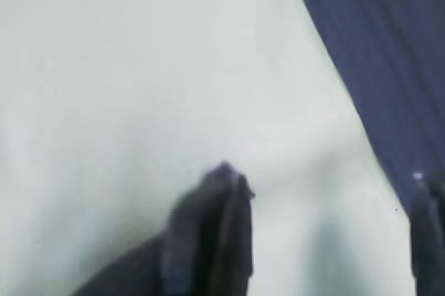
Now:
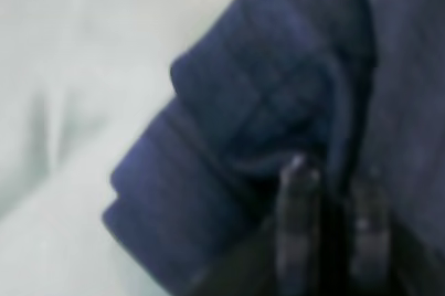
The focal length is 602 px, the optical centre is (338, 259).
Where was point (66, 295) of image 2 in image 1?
[351, 255]
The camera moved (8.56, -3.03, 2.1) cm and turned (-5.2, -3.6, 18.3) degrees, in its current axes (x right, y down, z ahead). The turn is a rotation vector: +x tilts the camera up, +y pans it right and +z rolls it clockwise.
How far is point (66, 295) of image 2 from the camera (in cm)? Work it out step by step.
In image 1: (351, 255)
Lens distortion: small
Corrected for the turn = (351, 255) rotated by (5.2, 3.6, -18.3) degrees = (378, 191)
Shift in x = 378 - 66 = 312 px
Pixels from centre = 378 - 338 = 40 px
Depth = (focal length * move right - pixels from centre * move ahead) / shift = (602 * 8.56 - 40 * 2.1) / 312 = (5153.12 - 84) / 312 = 5069.12 / 312 = 16.2 cm
